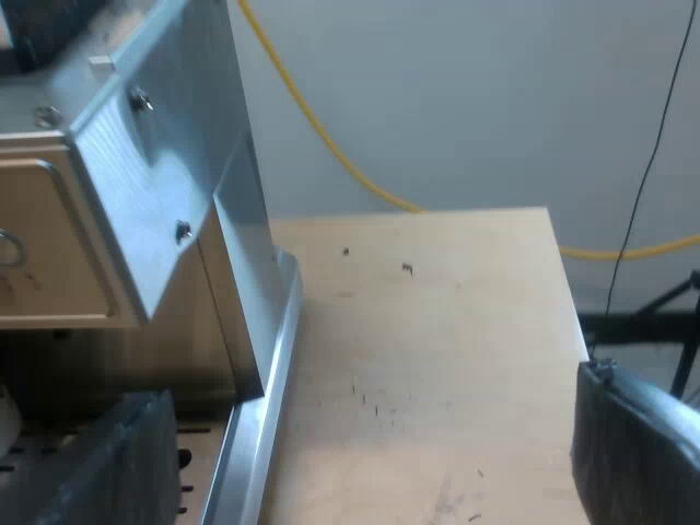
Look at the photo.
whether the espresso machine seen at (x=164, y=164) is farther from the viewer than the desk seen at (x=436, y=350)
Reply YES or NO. NO
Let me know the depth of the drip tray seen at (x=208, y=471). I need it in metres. About 0.457 metres from the camera.
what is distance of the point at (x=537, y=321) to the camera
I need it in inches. Somewhere near 24.7 inches.
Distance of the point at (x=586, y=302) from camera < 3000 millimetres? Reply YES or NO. YES
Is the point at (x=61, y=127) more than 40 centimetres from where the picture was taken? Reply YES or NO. NO
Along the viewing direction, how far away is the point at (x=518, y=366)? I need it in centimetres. Maybe 58.4 centimetres.
